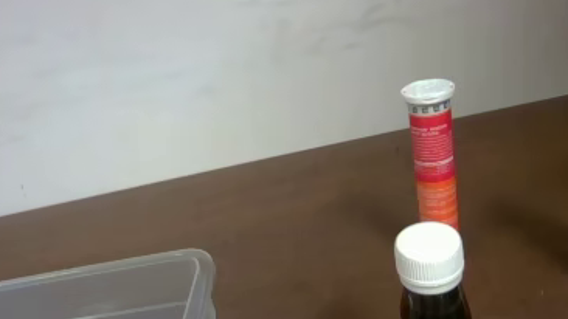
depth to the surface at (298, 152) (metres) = 0.605
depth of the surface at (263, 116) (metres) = 0.613
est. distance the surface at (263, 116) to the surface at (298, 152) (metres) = 0.061
